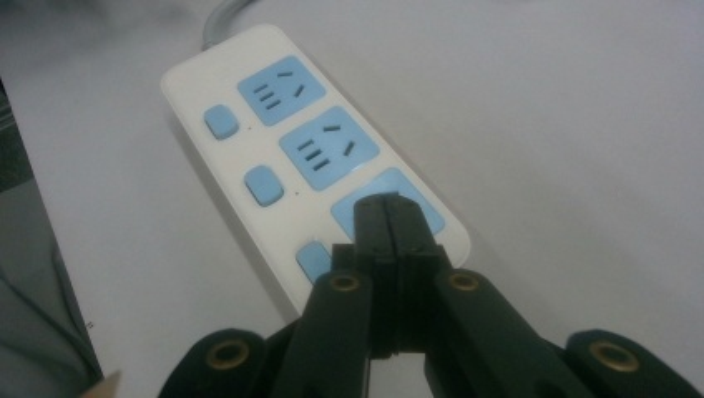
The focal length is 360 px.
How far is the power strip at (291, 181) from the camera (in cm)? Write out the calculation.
Real size ≈ 6.9 cm
Opposite edges: (237, 216), (375, 130)
Size in the image = √((375 − 237)² + (216 − 130)²) = 163 px
Distance from the camera = focal length × real size ÷ size in the image = 360 × 6.9 ÷ 163 = 15.2 cm
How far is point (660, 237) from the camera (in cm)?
16.2
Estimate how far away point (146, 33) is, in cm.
23.4
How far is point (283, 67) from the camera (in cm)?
17.9
